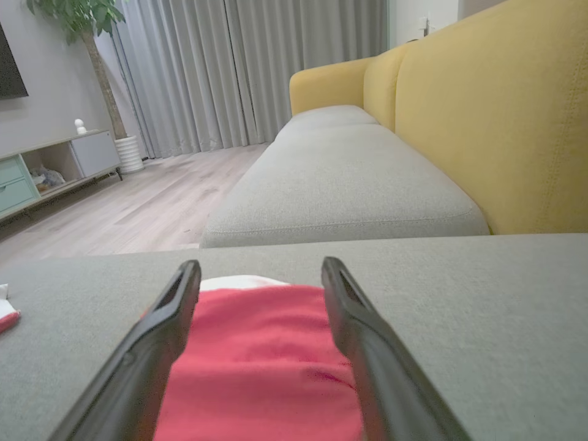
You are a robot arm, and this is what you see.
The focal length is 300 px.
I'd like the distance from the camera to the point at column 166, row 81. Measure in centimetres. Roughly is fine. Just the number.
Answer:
354
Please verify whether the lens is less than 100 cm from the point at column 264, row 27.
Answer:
No
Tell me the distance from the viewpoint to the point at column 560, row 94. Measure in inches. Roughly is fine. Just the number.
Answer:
18
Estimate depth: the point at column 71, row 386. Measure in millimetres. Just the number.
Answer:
223
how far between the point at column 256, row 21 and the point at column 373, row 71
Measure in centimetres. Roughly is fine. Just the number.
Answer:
189
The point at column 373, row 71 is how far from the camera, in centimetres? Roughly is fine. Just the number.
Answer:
204
